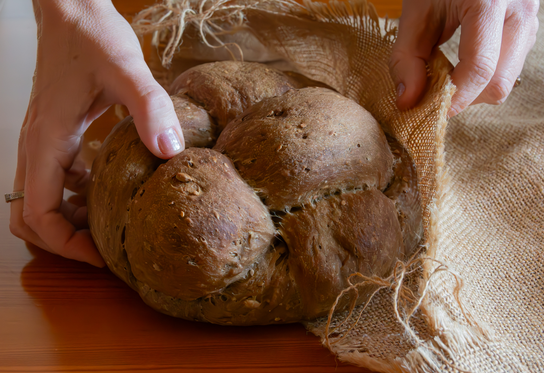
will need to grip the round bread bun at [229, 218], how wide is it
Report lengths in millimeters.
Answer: 220mm
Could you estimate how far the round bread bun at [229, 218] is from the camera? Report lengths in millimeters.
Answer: 383mm
